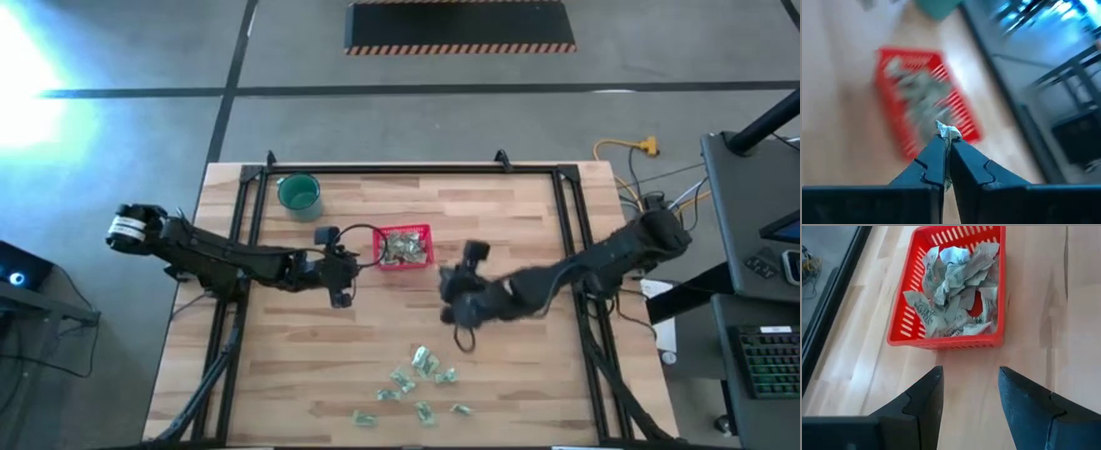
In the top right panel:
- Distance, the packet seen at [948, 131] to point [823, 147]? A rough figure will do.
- Roughly 7 in.
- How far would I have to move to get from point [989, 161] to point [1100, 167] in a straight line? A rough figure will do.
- Roughly 134 in.
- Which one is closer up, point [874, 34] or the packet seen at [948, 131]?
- The packet seen at [948, 131].
